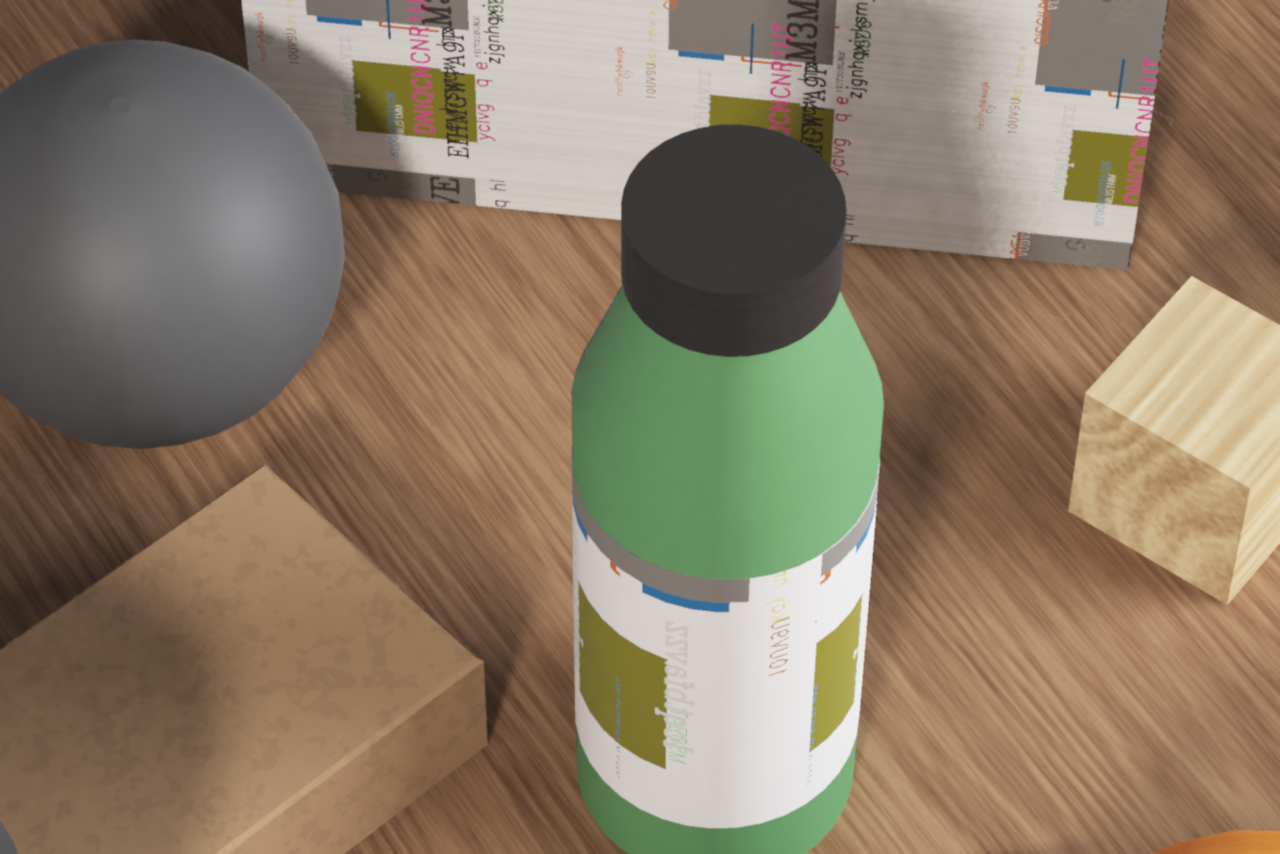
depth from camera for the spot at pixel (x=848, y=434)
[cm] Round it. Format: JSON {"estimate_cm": 56}
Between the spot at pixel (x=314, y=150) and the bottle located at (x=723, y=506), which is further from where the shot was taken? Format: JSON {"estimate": "spot at pixel (x=314, y=150)"}
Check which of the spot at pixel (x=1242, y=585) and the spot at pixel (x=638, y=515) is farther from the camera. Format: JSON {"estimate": "spot at pixel (x=1242, y=585)"}
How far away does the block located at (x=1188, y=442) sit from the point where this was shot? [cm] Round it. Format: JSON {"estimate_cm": 65}
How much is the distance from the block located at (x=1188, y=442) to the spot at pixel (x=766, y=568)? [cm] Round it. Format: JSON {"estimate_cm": 10}
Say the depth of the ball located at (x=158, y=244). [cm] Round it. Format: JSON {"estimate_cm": 64}
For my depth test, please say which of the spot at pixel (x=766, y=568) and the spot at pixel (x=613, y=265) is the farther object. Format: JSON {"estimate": "spot at pixel (x=613, y=265)"}
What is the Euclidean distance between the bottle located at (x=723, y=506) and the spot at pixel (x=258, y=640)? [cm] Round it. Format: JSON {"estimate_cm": 10}
